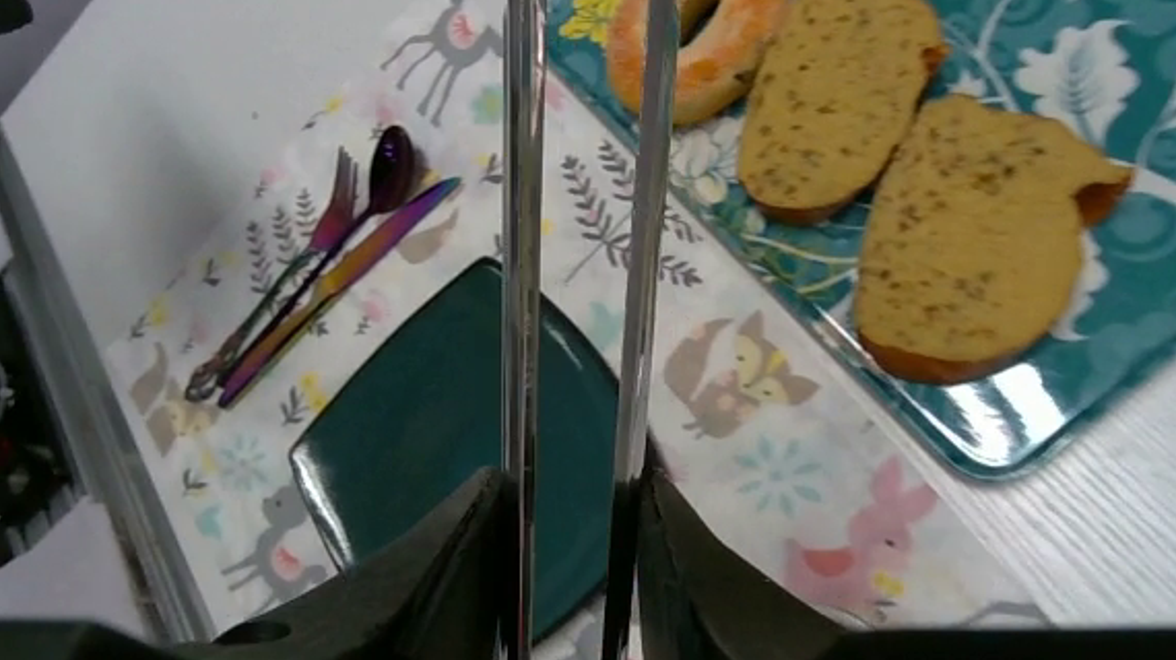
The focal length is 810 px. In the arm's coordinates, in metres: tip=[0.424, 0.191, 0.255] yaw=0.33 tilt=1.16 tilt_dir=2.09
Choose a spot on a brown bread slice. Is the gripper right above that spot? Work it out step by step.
Brown bread slice: at (857, 52)
Where the gripper would land: (803, 544)
Error right in the image ≈ 0.041 m
Error up in the image ≈ 0.214 m
Image right, in the arm's axes = (cos(yaw), sin(yaw)) = (cos(0.33), sin(0.33)) = (0.946, 0.324)
Image up, in the arm's axes = (-sin(yaw), cos(yaw)) = (-0.324, 0.946)
Move = error right × image right + error up × image up = 0.041 × (0.946, 0.324) + 0.214 × (-0.324, 0.946) = (-0.031, 0.216) m
Target = tip + move = (0.424, 0.191) + (-0.031, 0.216) = (0.393, 0.407) m
Length of the move = √((-0.031)² + 0.216²) = 0.218 m
Lined up (within 0.02 m)? 0.218 ≥ 0.02, so no
